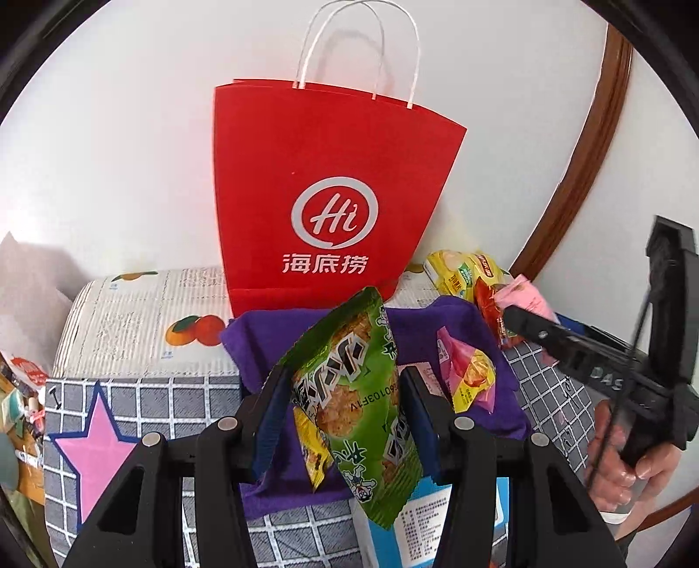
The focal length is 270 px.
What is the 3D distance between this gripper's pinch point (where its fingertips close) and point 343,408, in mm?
42

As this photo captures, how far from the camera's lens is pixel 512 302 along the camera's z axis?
0.544 feet

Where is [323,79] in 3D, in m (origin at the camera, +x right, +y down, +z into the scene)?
(-0.024, -0.258, 0.228)

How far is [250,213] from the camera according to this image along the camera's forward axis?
0.22 meters

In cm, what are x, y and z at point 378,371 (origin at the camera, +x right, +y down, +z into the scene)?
(1.2, 2.4, 9.1)

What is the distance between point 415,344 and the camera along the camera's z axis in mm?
349

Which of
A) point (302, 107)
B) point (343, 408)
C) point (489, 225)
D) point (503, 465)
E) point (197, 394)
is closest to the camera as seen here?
point (503, 465)

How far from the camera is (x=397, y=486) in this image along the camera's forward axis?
0.09 meters

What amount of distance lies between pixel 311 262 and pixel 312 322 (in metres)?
0.07

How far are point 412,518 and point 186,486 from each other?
8.15 inches

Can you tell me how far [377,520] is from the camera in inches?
3.35

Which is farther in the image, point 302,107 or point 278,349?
point 278,349

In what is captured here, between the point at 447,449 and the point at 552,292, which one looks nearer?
the point at 447,449

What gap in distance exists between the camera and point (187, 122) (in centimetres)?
21.7

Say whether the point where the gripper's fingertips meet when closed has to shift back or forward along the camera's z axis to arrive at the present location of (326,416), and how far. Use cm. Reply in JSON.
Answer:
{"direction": "back", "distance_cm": 4.0}

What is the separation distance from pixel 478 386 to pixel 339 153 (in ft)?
0.91

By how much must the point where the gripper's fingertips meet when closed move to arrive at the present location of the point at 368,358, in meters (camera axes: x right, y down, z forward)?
(0.009, -0.016, -0.038)

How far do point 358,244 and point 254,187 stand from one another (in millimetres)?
125

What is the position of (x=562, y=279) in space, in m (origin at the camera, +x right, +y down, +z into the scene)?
(0.558, -0.061, 0.518)

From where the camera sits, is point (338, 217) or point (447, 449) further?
point (338, 217)

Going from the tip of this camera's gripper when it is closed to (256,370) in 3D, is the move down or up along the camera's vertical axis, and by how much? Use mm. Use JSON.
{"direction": "down", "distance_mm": 33}

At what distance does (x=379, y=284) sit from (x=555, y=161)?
1.654ft

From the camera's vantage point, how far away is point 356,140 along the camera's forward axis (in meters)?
0.19

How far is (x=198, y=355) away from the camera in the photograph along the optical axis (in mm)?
280

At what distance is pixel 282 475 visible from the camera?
8.39 inches

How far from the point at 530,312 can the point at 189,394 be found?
12.56 inches

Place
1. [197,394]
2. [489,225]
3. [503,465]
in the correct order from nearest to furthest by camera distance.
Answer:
[503,465] → [197,394] → [489,225]
